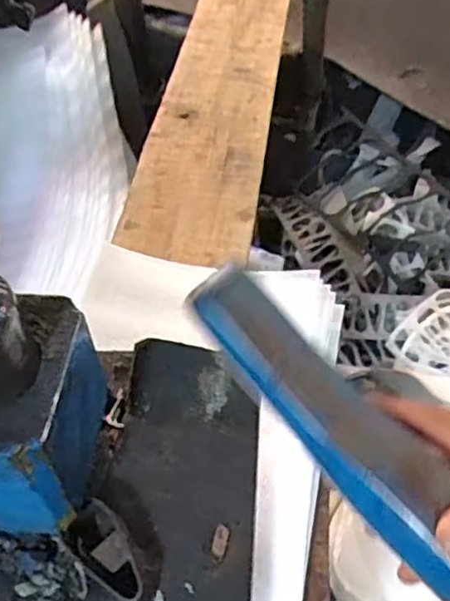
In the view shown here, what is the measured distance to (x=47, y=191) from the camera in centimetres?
157.5

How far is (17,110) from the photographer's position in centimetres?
158.2

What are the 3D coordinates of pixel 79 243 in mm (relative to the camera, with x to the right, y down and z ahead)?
(-348, -135, 1576)

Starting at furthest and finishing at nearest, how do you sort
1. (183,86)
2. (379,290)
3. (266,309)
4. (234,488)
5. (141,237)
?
(379,290)
(183,86)
(141,237)
(234,488)
(266,309)

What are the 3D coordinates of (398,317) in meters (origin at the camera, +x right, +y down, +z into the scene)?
(0.407, 0.041, 1.499)

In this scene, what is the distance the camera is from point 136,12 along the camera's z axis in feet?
5.461

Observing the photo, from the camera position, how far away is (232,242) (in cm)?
81.1

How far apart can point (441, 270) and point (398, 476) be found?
127.8 cm

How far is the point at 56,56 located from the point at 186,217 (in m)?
1.081

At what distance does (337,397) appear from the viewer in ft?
1.090

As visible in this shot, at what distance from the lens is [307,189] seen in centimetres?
166.7

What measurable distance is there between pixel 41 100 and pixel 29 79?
56mm

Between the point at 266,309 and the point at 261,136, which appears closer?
the point at 266,309

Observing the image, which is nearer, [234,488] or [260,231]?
[234,488]

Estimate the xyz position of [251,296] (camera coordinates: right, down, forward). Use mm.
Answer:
(14, -2, 342)

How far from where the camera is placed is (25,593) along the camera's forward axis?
0.443 metres

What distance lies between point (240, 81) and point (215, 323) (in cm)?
81.8

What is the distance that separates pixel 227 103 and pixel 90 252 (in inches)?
27.07

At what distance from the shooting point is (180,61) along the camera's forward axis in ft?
3.750

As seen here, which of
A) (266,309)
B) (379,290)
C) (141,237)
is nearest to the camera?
(266,309)

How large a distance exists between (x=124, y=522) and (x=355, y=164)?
4.614 feet

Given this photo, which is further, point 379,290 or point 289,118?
point 289,118

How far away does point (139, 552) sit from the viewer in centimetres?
44.0
